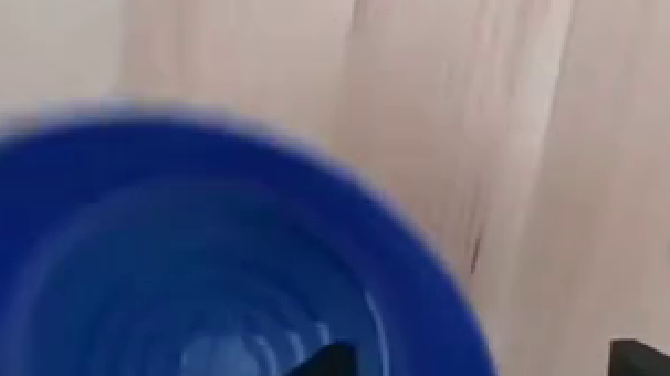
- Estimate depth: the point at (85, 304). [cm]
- 16.8 centimeters
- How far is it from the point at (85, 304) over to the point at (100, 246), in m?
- 0.014 meters
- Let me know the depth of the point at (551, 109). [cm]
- 16.3 centimeters
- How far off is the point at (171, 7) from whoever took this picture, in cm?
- 16.1 centimeters
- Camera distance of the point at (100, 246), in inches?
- 6.6 inches
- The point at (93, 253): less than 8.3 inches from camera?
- yep
